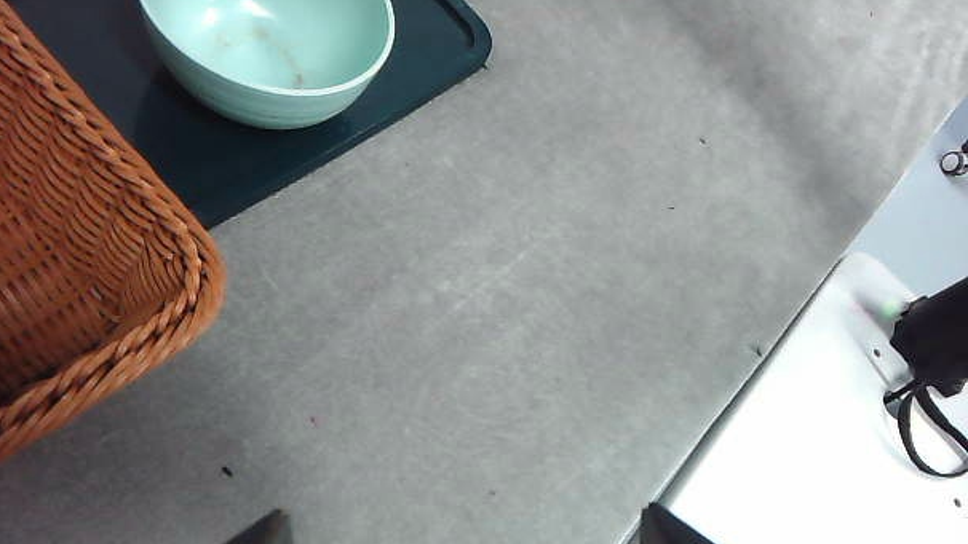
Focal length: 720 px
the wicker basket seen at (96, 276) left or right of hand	left
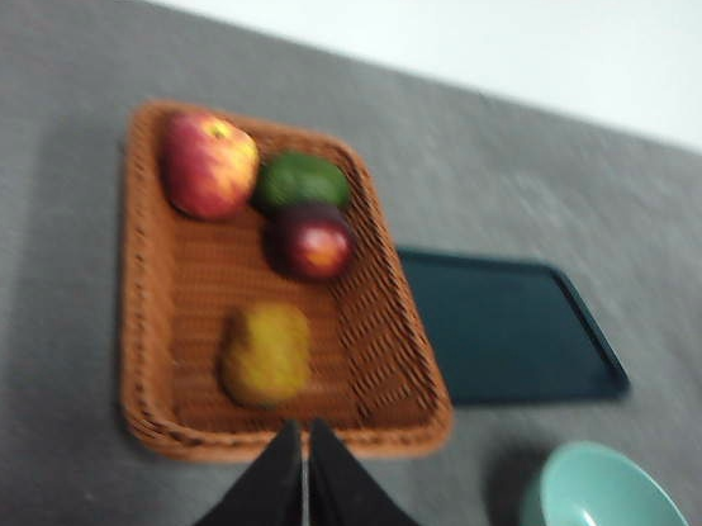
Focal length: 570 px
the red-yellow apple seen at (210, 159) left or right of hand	left
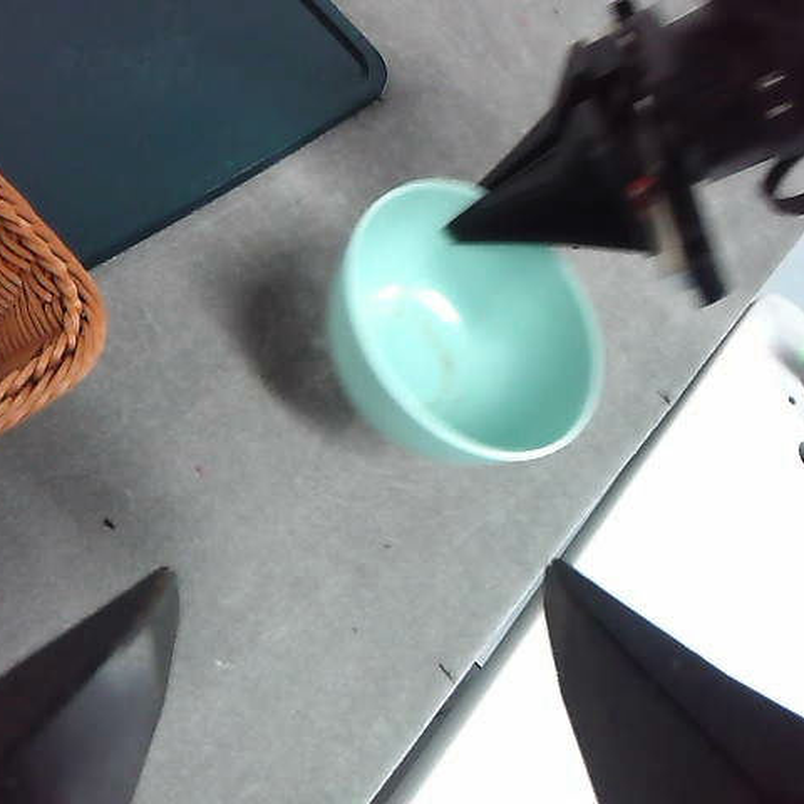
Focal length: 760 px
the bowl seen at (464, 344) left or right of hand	right
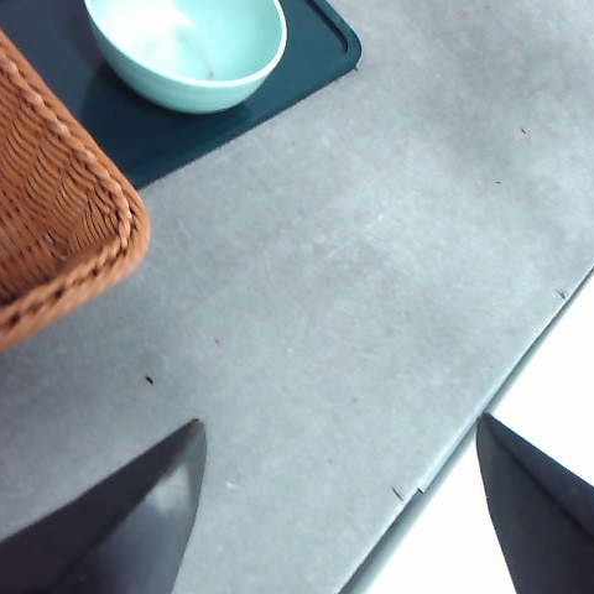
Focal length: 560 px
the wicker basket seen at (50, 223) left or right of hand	left
